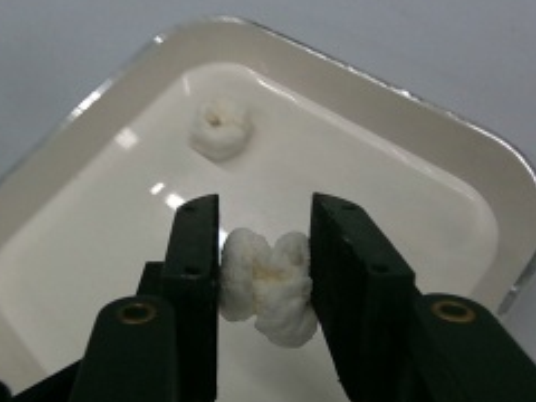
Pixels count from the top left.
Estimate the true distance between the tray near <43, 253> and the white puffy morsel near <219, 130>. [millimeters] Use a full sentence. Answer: The vector from the tray near <43, 253> to the white puffy morsel near <219, 130> has a length of 77 mm.
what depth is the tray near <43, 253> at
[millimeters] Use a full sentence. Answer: The tray near <43, 253> has a depth from the camera of 174 mm.
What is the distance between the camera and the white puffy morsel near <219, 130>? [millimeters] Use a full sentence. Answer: In this image, the depth of the white puffy morsel near <219, 130> is roughly 167 mm.
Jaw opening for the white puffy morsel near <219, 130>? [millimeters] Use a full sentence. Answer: Edge to edge, the white puffy morsel near <219, 130> spans 21 mm.
